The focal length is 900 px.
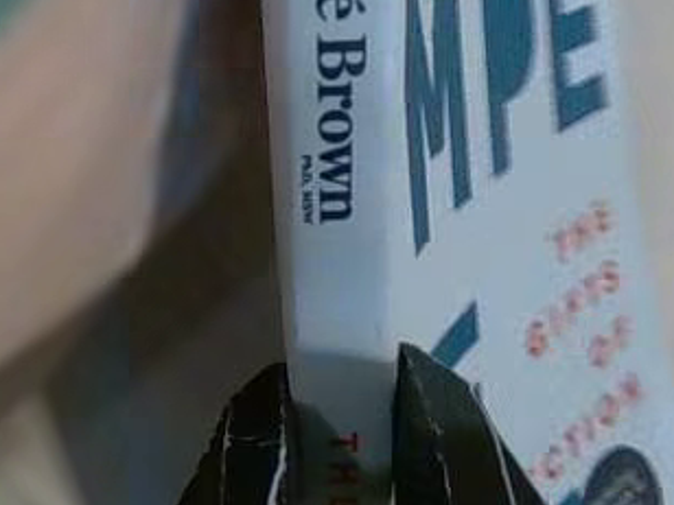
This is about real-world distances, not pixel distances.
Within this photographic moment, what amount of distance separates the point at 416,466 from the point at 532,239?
0.086 m

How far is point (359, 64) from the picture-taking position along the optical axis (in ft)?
0.304

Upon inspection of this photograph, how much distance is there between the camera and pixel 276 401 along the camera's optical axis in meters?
0.097

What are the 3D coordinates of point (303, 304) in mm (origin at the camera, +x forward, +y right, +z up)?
(98, -4, -6)

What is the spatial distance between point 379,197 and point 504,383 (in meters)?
0.074

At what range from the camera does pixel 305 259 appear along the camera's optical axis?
96mm

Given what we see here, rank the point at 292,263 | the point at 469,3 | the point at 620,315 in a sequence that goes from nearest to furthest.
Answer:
the point at 292,263 < the point at 469,3 < the point at 620,315

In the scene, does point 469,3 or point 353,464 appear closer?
point 353,464

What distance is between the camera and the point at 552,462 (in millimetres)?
171

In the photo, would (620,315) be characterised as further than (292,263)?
Yes

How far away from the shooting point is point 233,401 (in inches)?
3.84

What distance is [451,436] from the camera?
91 millimetres

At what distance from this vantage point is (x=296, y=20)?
0.297 ft

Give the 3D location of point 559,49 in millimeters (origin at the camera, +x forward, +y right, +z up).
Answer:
(178, 43, 40)

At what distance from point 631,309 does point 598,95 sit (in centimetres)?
4.6

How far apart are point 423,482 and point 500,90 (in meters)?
0.090

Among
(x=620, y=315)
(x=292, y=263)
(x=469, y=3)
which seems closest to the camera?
(x=292, y=263)

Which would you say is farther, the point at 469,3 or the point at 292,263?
the point at 469,3

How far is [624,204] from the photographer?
19.9cm

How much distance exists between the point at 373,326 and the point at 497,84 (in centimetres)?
7.6

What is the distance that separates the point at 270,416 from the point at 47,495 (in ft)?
0.183

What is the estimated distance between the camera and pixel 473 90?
154 millimetres

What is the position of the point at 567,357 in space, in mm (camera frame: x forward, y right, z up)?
(177, 44, -20)
